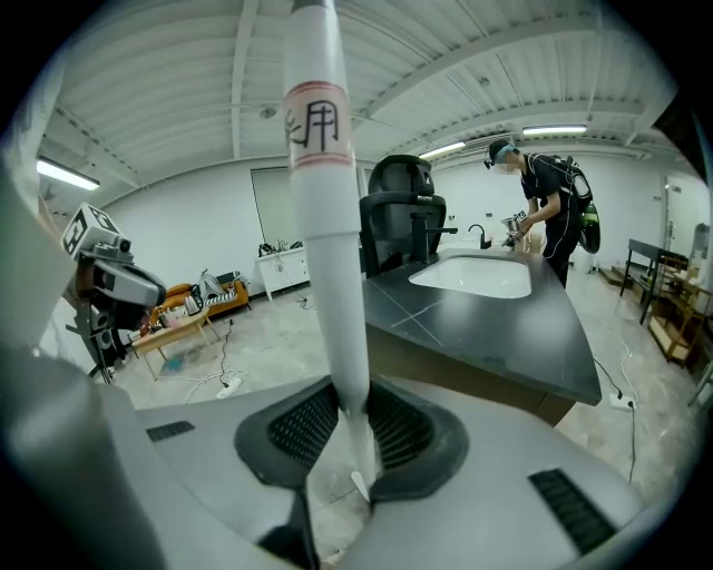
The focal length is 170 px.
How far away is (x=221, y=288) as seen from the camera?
7.418 feet

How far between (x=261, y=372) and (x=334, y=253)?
1504 millimetres

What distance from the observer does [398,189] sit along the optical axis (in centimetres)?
57.2

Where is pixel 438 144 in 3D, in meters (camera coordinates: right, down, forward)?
(1.741, -3.118, 2.678)

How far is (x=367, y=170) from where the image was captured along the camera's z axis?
3.596 meters

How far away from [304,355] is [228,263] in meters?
2.418

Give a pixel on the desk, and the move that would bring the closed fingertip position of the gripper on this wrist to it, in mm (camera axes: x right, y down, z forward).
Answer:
[501, 324], offset (207, -7, 80)

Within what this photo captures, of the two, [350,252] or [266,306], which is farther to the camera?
[266,306]

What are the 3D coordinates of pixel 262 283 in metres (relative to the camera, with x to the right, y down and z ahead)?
(-1.782, -0.152, 2.964)

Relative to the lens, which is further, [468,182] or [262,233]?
[468,182]

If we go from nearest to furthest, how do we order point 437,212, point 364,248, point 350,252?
point 350,252 < point 364,248 < point 437,212

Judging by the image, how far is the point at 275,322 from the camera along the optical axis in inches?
78.09

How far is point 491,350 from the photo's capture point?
0.154 meters

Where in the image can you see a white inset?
(474,275)

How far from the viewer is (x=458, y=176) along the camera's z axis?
346.6 cm

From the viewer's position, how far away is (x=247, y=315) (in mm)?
2270

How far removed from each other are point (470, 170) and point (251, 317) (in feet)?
18.331

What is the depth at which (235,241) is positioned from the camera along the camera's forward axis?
8.388 ft

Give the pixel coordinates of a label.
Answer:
[314, 126]

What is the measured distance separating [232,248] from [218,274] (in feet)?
1.685
